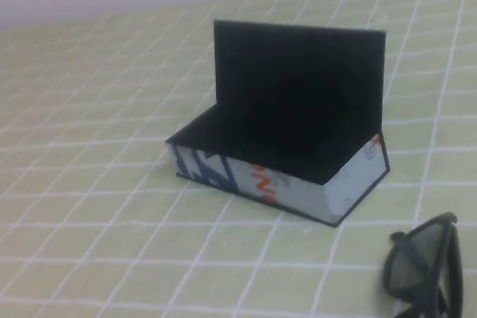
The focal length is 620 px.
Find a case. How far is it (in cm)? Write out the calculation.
Position in the image: (287, 128)
Edge pixels: (262, 202), (320, 27)
Apparent size = √((320 − 262)² + (202 − 27)²) = 184 px
Actual size ≈ 13.4 cm
Depth = focal length × actual size ÷ apparent size = 620 × 13.4 ÷ 184 = 45.2 cm
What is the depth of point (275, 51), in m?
0.466
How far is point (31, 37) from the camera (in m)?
1.010
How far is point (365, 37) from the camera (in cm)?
41.5
